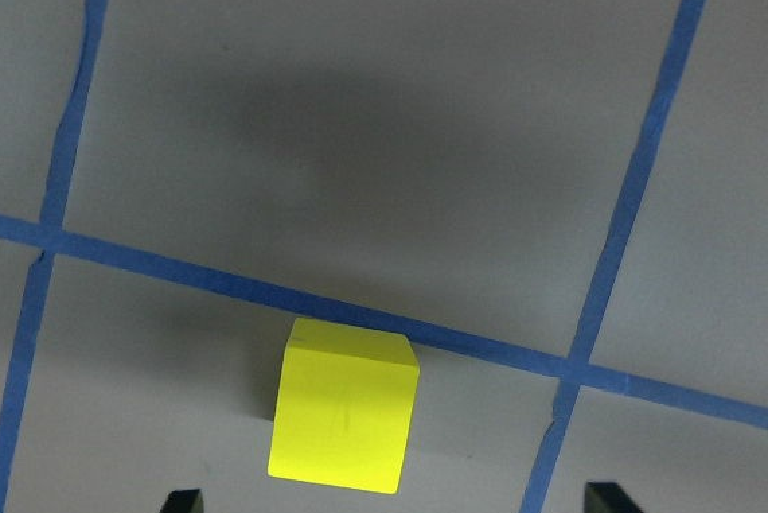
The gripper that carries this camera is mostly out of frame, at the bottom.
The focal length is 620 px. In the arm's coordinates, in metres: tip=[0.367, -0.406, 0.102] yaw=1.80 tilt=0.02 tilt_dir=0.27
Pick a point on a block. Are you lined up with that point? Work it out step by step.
Block: pixel (344, 405)
Spot straight below the gripper: (377, 427)
Offset right in the picture ≈ -0.012 m
Offset up in the picture ≈ 0.008 m
Picture right, in the arm's axes = (cos(yaw), sin(yaw)) = (cos(1.80), sin(1.80)) = (-0.227, 0.974)
Picture up, in the arm's axes = (-sin(yaw), cos(yaw)) = (-0.974, -0.227)
Move = offset right × picture right + offset up × picture up = -0.012 × (-0.227, 0.974) + 0.008 × (-0.974, -0.227) = (-0.005, -0.014) m
Goal = tip + move = (0.367, -0.406) + (-0.005, -0.014) = (0.362, -0.420) m
Distance to move = √((-0.005)² + (-0.014)²) = 0.015 m
Lined up (within 0.02 m)? 0.015 < 0.02, so yes
